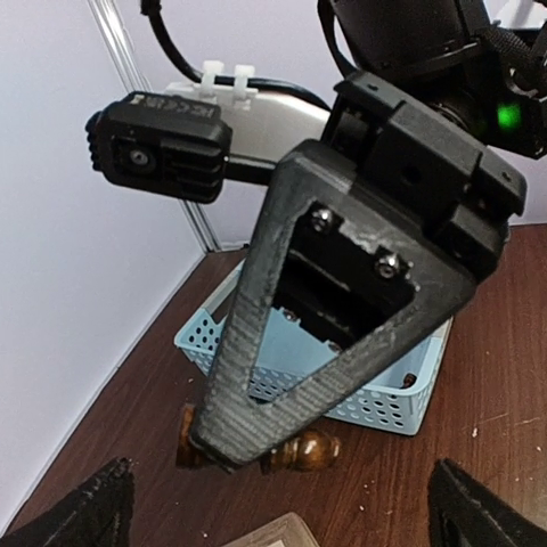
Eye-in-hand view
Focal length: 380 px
**Find the left/right offset of the light blue basket at (292, 353) relative to the tips of the gripper. In millimetres, please.**
Right by 13 mm

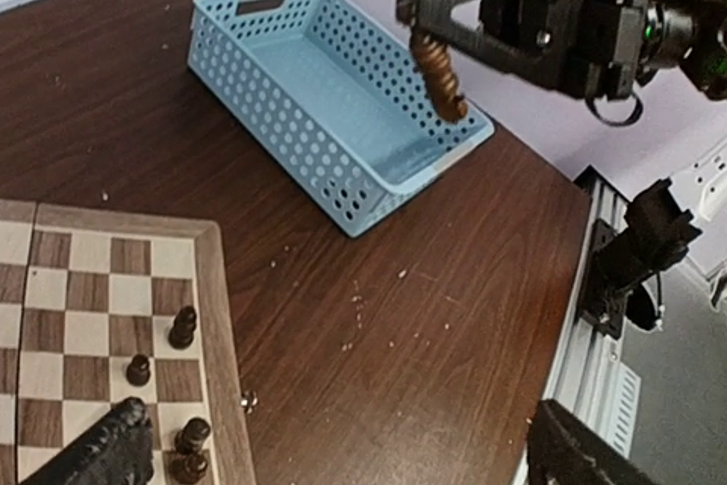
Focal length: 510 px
**Find the left/right offset of the dark pawn at (187, 320) relative to the tips of the gripper.
A: left by 93 mm
B: right by 93 mm**
A

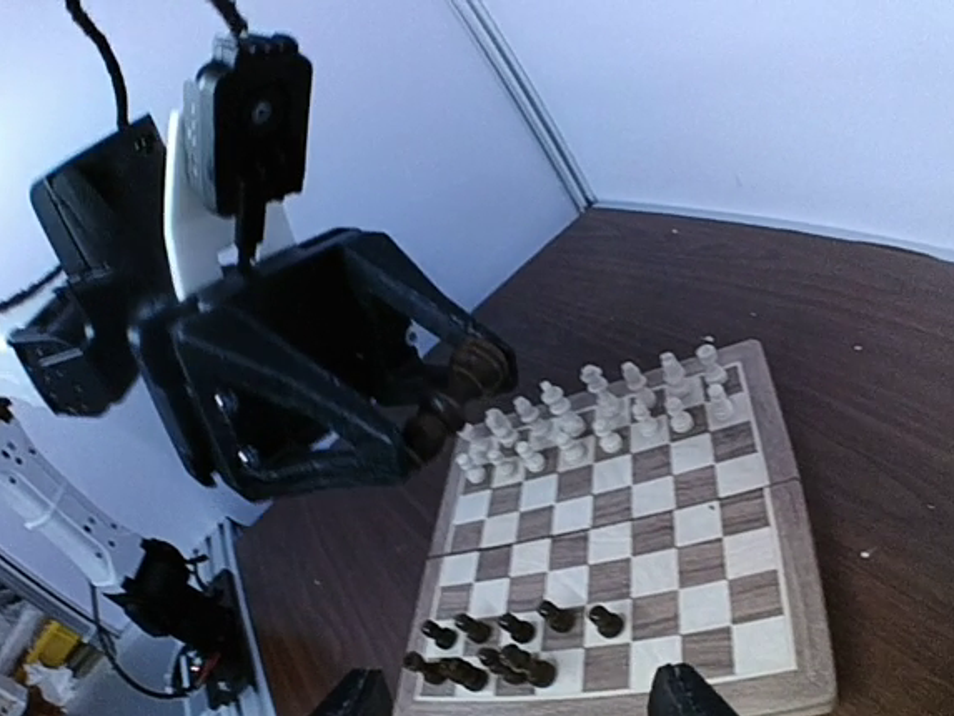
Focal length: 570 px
**Find the left/right offset of the board at (678, 532) relative to the tips of the gripper.
A: left by 105 mm
B: right by 105 mm**
B

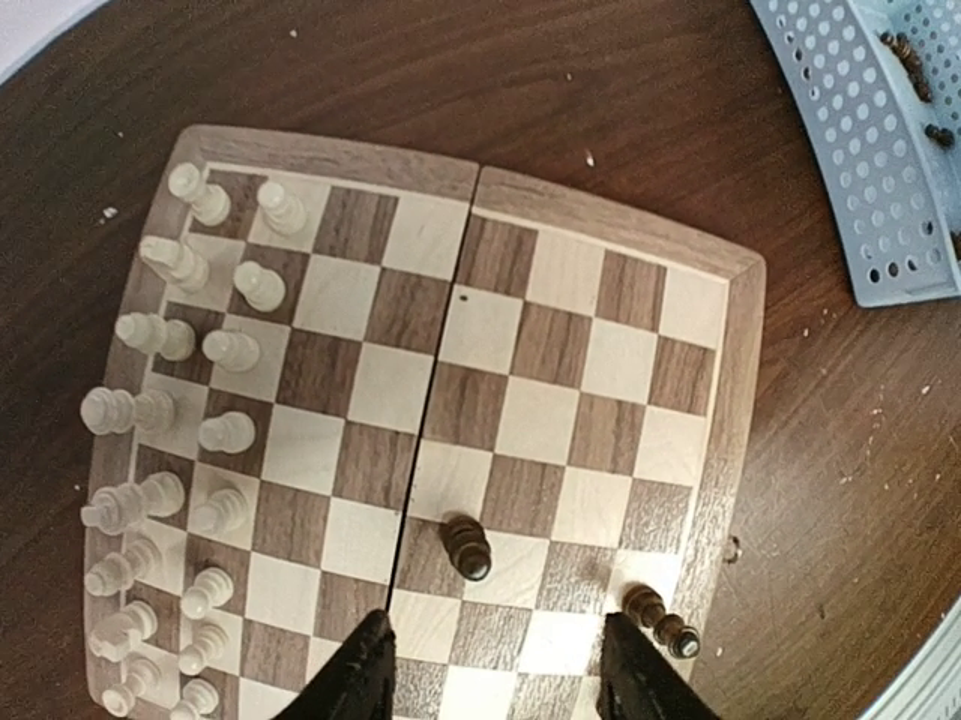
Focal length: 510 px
**Find the left/right offset of the light blue basket at (892, 183) relative to the tips of the gripper.
A: right by 208 mm
B: left by 208 mm**
A

